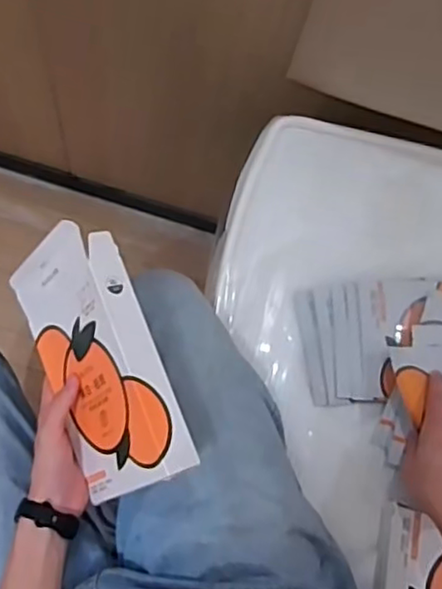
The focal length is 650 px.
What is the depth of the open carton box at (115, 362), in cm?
59.2
